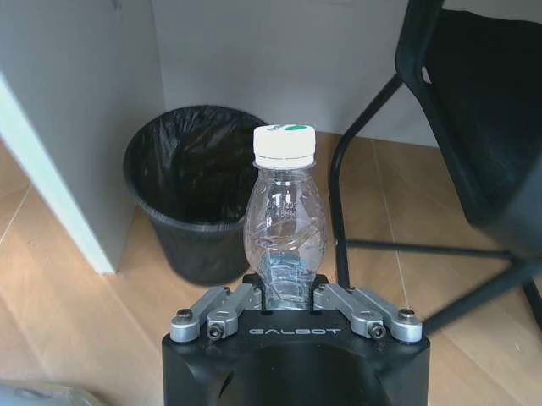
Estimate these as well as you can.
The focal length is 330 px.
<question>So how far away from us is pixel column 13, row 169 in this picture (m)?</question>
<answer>The estimated depth of pixel column 13, row 169 from the camera is 0.704 meters.</answer>
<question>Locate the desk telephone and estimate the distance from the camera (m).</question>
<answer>I can't spot any desk telephone.</answer>
